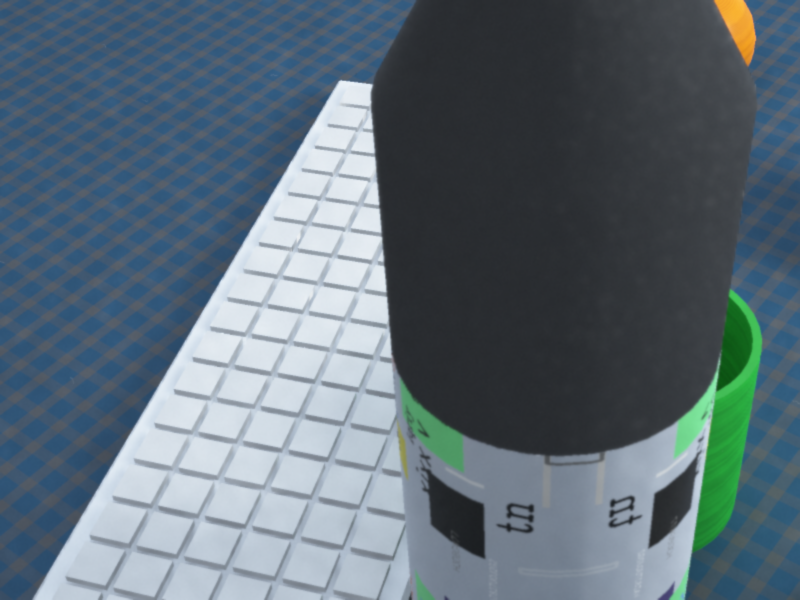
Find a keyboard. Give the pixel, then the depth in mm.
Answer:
(269, 414), 534 mm

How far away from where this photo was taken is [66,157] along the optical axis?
0.699 m

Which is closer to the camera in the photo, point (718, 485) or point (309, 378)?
point (718, 485)

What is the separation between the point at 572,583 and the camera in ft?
1.198

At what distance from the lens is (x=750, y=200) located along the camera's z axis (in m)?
0.642

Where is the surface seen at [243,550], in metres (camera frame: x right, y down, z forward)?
(-0.056, 0.090, 0.485)

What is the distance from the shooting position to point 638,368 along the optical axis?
31.3 cm

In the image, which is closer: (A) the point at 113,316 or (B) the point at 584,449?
(B) the point at 584,449

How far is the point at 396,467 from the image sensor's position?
1.674ft

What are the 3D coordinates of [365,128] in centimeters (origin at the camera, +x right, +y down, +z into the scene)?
(-1.7, -8.6, 67.4)

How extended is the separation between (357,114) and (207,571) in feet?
0.929

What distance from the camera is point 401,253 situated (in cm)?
31.5

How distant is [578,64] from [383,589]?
25.5 cm

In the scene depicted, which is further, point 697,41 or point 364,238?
point 364,238

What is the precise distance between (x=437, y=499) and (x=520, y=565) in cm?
2.8

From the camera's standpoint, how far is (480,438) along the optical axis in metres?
0.334

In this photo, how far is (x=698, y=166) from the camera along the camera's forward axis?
282 mm

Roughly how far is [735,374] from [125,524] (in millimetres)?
230
